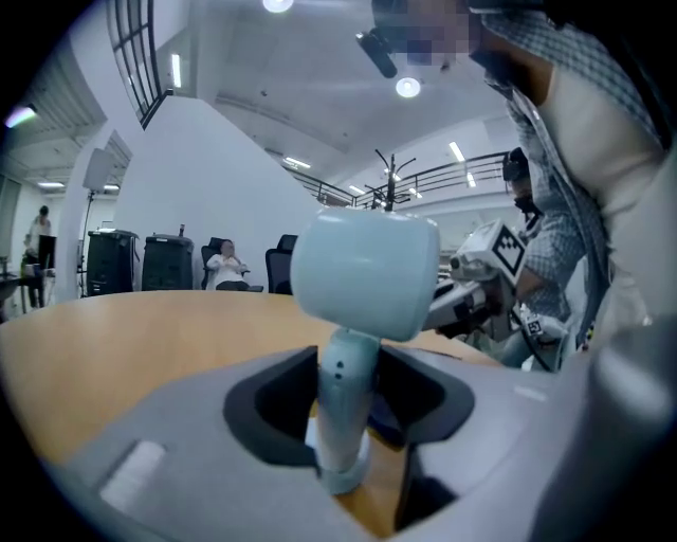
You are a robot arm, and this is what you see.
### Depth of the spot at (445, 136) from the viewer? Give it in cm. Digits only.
318

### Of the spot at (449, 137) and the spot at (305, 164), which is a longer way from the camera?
spot at (305, 164)

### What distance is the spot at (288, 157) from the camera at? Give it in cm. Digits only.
529

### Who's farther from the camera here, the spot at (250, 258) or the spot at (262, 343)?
spot at (250, 258)

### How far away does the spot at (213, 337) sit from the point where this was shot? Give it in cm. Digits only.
24

